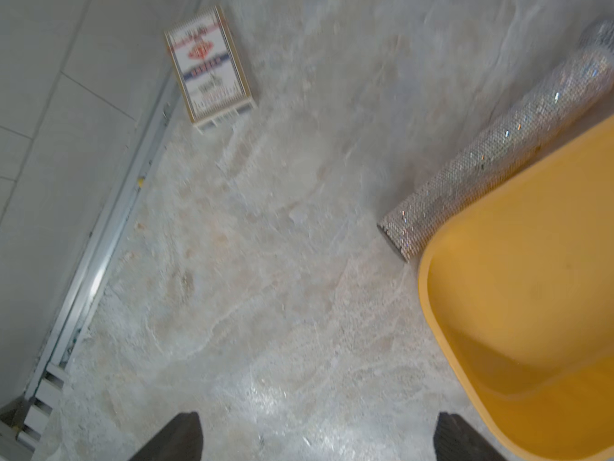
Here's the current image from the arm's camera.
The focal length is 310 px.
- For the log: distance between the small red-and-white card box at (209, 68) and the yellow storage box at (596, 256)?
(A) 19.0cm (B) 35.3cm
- (B) 35.3cm
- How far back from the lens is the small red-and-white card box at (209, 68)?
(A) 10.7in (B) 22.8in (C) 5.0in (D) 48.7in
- (A) 10.7in
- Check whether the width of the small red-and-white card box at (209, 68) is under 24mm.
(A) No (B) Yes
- (A) No
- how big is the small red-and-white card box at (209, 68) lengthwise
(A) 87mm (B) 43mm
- (A) 87mm
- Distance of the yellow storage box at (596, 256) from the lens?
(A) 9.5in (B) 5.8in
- (A) 9.5in
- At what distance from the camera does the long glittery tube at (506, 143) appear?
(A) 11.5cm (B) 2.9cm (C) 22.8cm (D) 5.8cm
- (C) 22.8cm
